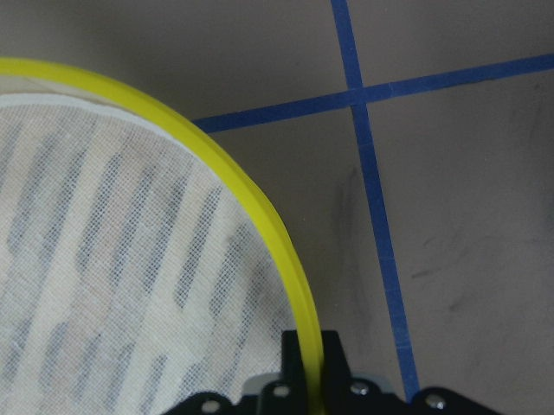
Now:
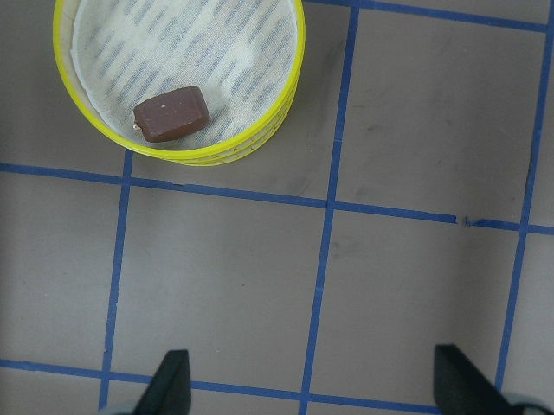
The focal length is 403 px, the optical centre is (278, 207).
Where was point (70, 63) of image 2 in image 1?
out of view
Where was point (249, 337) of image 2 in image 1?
out of view
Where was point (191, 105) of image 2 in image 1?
out of view
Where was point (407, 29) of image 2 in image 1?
[461, 115]
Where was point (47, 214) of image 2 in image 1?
out of view
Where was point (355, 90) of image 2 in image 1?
[405, 248]
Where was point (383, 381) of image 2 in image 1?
out of view
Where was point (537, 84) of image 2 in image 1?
out of view
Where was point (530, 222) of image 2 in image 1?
out of view
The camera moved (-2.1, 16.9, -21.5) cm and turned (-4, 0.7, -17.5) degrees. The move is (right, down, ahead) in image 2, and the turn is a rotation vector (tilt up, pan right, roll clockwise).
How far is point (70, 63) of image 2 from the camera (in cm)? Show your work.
Match in image 1: out of view, so can't triangulate
Depth ≈ 35.7 cm
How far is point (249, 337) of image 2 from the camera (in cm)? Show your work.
Match in image 1: out of view, so can't triangulate
Depth ≈ 49.0 cm
